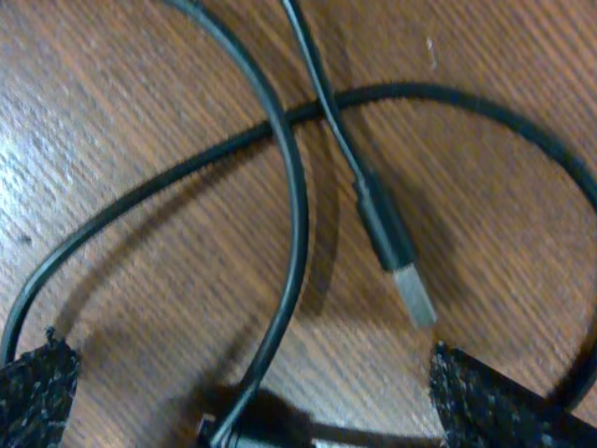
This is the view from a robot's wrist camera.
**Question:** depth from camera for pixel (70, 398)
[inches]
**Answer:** about 3.4 inches

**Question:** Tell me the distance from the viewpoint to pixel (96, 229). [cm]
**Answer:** about 9.1 centimetres

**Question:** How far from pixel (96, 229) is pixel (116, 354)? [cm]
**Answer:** about 3.1 centimetres

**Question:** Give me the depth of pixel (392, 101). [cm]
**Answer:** about 9.3 centimetres

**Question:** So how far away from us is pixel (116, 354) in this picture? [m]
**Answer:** about 0.095 metres

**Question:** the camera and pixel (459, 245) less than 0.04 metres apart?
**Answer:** no

